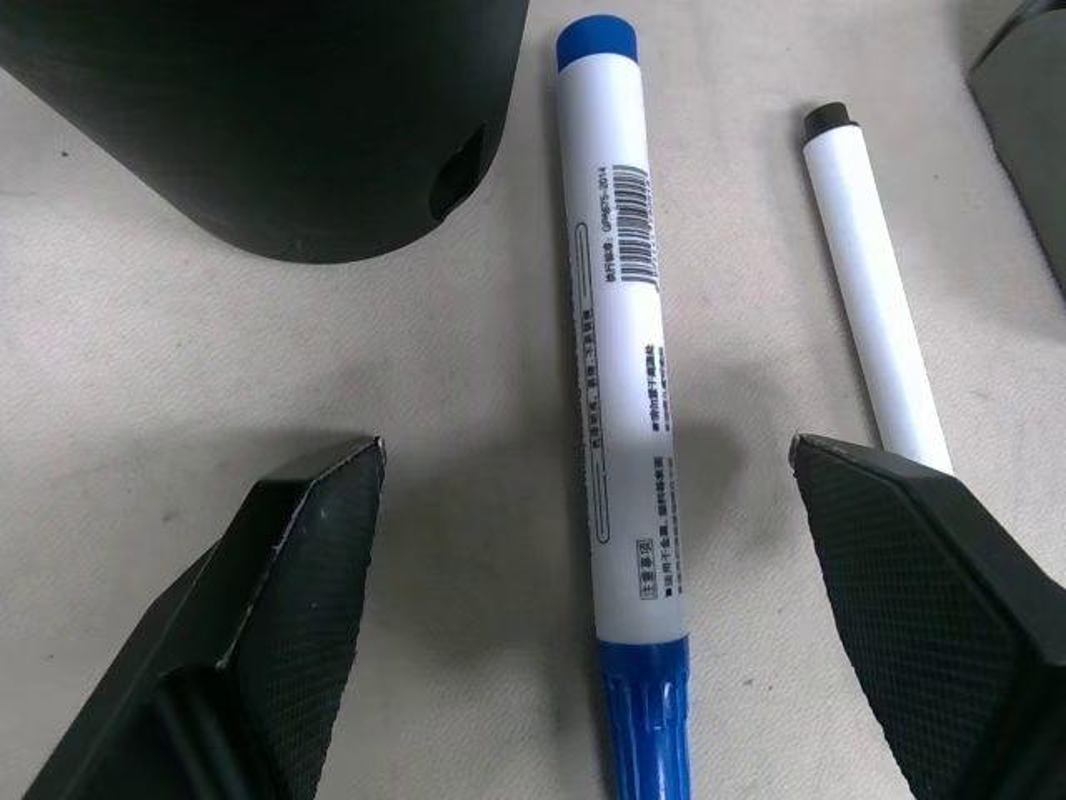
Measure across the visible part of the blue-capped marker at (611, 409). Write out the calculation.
True size ≈ 1.4 cm
Endpoints: (580, 412), (668, 405)
Size in the image = √((668 - 580)² + (412 - 405)²) = 88 px
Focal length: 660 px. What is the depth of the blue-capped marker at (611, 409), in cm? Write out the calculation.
Depth = focal length · true size / size in the image = 660 · 1.4 / 88 = 10.5 cm
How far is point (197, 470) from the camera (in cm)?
10.1
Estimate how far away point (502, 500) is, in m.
0.105
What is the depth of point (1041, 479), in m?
0.117
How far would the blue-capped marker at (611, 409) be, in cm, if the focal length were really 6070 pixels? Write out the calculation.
Depth = focal length · true size / size in the image = 6070 · 1.4 / 88 = 96.6 cm
